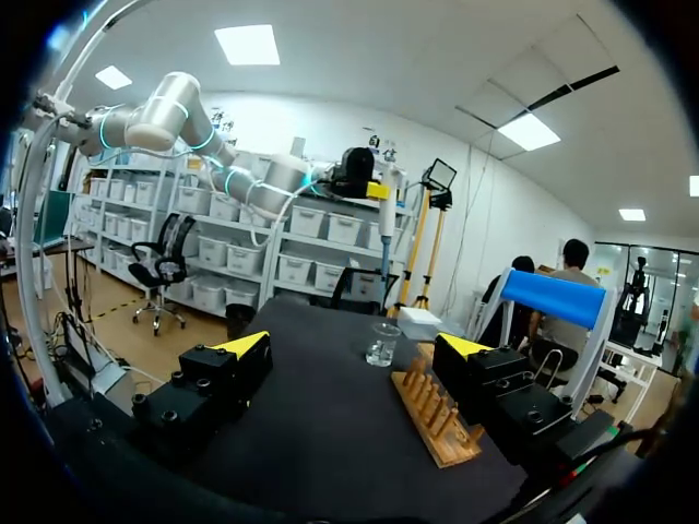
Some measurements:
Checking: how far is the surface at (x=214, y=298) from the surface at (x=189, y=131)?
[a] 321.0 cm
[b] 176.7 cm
b
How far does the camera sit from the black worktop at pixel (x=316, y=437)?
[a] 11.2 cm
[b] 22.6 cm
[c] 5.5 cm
b
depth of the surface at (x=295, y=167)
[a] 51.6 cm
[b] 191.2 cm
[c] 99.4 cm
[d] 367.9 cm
a
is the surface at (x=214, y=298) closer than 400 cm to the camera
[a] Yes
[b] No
a
